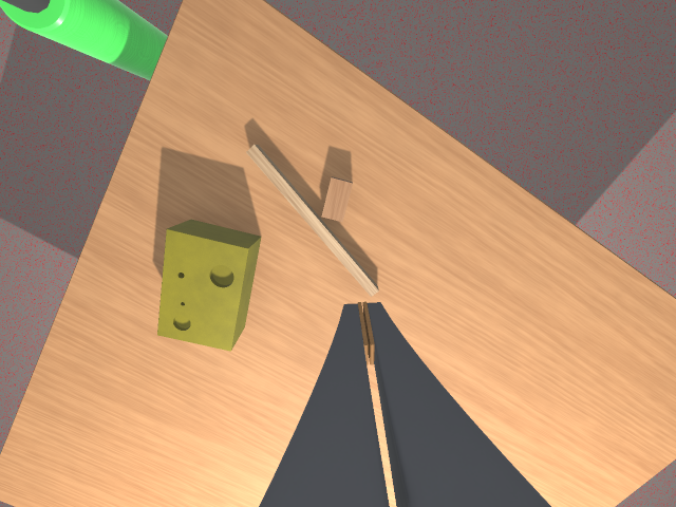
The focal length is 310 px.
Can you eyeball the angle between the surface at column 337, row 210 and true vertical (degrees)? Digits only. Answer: 90
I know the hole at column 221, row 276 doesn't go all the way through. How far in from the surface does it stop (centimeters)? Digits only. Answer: 0.8
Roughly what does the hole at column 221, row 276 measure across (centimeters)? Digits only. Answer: 3.2
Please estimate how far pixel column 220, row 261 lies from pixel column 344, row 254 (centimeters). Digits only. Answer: 16.7
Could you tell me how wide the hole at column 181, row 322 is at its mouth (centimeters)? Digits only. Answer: 2.4
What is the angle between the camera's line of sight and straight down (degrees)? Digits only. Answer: 17
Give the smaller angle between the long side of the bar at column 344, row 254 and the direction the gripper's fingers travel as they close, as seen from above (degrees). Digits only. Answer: 53
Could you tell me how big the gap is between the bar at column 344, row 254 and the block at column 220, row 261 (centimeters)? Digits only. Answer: 7.0
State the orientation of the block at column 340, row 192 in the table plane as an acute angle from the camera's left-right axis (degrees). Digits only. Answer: 76
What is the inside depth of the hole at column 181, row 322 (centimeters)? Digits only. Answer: 0.6
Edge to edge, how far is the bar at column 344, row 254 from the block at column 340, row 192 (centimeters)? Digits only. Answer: 0.7
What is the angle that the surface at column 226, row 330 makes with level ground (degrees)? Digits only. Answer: 0
